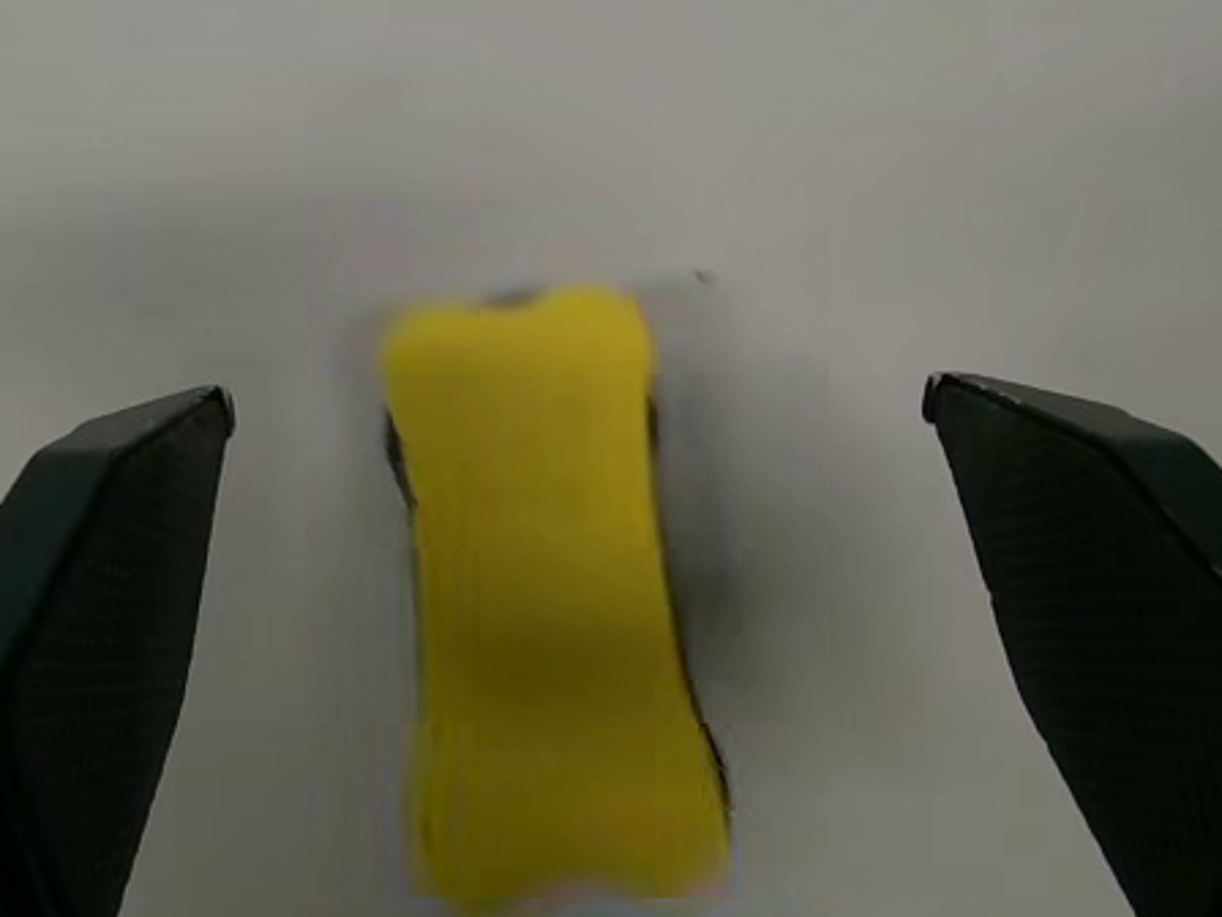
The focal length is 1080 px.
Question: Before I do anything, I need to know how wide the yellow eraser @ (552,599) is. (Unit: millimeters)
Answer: 28mm

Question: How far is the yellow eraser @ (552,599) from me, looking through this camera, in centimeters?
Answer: 12.0cm

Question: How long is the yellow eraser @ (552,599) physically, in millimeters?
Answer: 66mm

